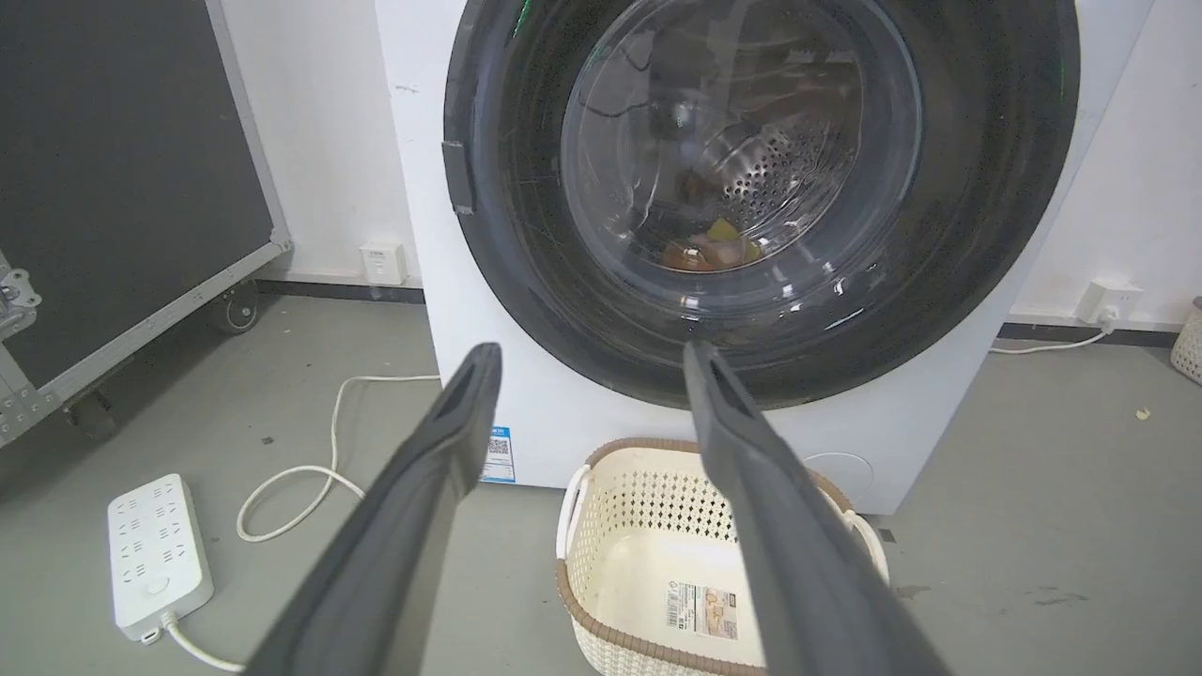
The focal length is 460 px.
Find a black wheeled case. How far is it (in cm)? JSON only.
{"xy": [113, 169], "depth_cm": 68.3}
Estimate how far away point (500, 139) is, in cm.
38.9
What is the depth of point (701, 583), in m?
0.563
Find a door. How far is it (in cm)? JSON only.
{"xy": [977, 189], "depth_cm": 35.6}
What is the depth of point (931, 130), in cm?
35.0
